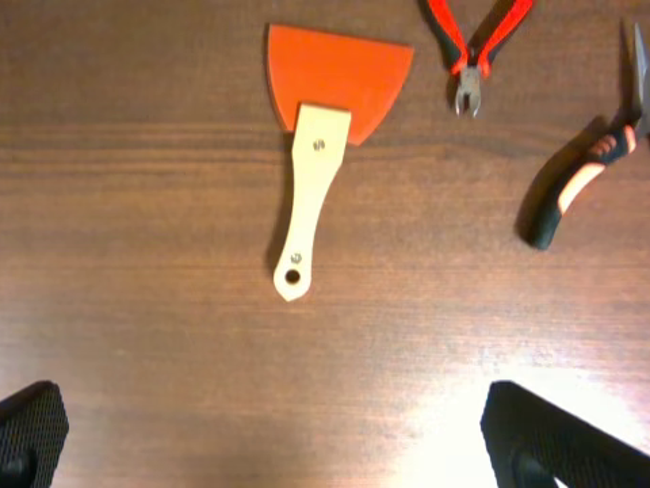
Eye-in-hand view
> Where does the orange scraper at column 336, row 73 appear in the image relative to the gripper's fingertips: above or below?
above
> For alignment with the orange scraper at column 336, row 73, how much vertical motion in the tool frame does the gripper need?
5.2 cm up
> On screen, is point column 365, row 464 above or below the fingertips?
below
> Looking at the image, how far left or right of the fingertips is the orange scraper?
4.4 cm to the right
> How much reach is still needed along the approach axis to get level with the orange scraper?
24.4 cm
